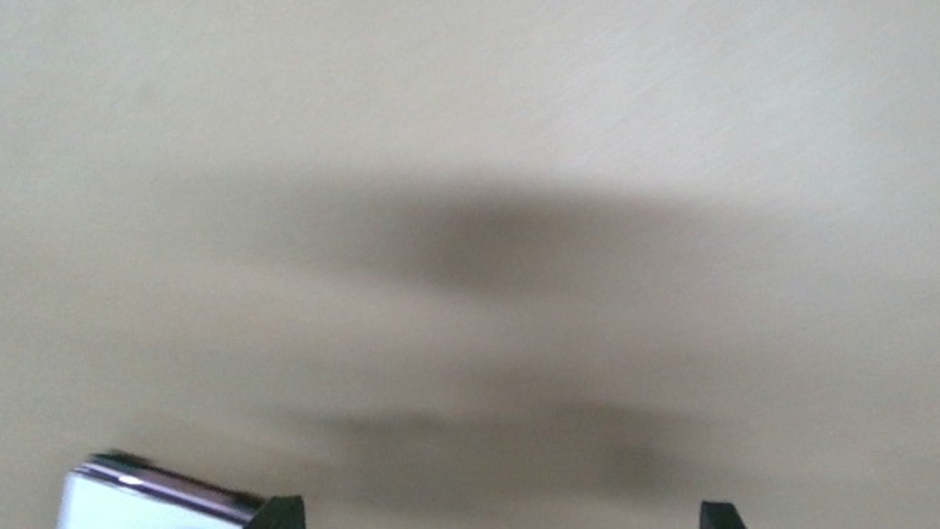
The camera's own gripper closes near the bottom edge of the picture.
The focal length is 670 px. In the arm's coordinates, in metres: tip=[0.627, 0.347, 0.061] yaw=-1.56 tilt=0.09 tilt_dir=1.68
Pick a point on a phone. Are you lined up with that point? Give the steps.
Phone: pixel (139, 521)
Going straight down, the gripper lands at: (534, 424)
Offset right in the image ≈ -0.137 m
Offset up in the image ≈ -0.033 m
Image right, in the arm's axes = (cos(yaw), sin(yaw)) = (cos(-1.56), sin(-1.56)) = (0.011, -1.000)
Image up, in the arm's axes = (-sin(yaw), cos(yaw)) = (1.000, 0.011)
Move = offset right × image right + offset up × image up = -0.137 × (0.011, -1.000) + (-0.033) × (1.000, 0.011) = (-0.035, 0.137) m
New position = tip + move = (0.627, 0.347) + (-0.035, 0.137) = (0.592, 0.484) m
Length of the move = √((-0.035)² + 0.137²) = 0.141 m
Lined up (within 0.02 m)? 0.141 ≥ 0.02, so no
